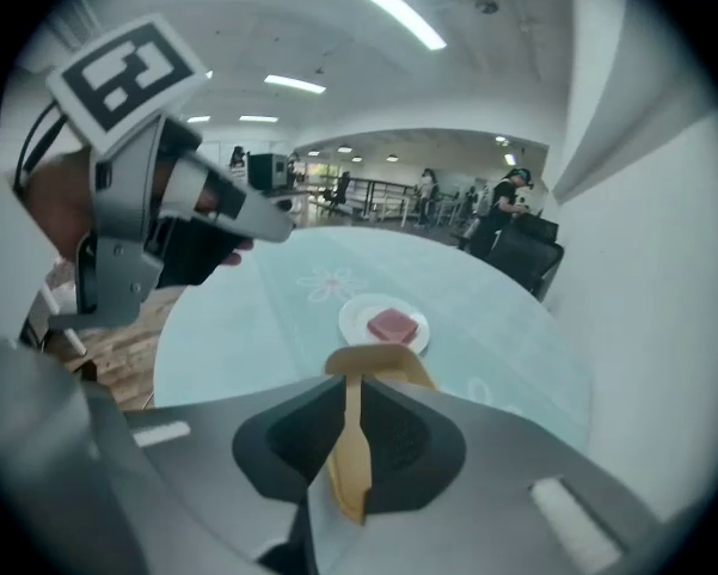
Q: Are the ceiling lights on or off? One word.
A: On
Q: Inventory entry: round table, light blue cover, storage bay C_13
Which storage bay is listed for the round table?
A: The round table is listed under storage bay C_13.
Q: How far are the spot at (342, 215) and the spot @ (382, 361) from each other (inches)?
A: 184.0
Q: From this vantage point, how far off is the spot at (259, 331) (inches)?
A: 10.5
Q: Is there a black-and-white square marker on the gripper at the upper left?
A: Yes, there's a black-and-white square marker on it.
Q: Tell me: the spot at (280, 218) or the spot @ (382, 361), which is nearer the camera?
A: spot at (280, 218)
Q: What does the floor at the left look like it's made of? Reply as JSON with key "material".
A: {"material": "wood"}
